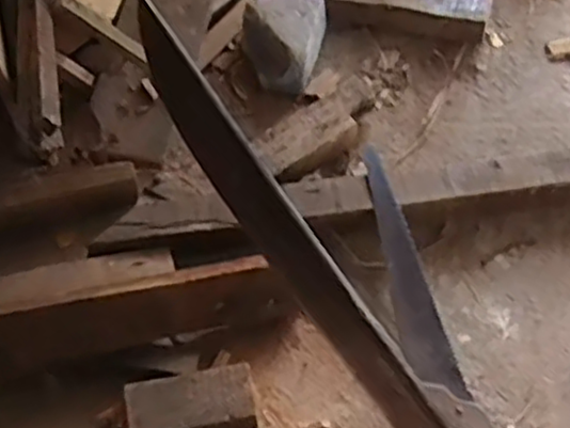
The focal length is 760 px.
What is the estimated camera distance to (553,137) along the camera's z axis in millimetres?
993

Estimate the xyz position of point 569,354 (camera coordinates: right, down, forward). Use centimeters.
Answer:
(31.1, 15.4, 83.1)

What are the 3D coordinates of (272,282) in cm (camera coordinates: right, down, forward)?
(-1.3, 7.2, 79.9)

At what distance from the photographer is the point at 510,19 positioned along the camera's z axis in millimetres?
1095

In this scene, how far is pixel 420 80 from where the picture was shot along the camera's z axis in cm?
104.7

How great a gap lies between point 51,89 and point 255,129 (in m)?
0.31

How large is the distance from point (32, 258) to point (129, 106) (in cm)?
23.6

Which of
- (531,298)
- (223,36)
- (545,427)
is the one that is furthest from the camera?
(223,36)

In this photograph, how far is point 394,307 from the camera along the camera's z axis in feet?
2.73

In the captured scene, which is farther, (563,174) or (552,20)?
(552,20)

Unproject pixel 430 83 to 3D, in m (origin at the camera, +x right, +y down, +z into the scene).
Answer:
(0.201, -0.180, 1.045)

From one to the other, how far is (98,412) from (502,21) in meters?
0.77

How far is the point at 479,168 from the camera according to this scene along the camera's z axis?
0.89m

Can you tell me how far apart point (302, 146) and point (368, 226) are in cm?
13.9

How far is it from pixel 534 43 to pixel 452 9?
0.431 ft

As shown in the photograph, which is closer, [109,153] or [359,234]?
[359,234]

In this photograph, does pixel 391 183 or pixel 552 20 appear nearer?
pixel 391 183

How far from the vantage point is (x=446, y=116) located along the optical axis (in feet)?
3.29

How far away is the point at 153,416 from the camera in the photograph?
74.3 centimetres

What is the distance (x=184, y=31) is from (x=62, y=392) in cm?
51.2

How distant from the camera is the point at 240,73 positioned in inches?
41.25

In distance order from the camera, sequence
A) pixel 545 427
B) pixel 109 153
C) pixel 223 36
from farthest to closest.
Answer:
pixel 223 36
pixel 109 153
pixel 545 427

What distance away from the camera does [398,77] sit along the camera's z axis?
104.0cm
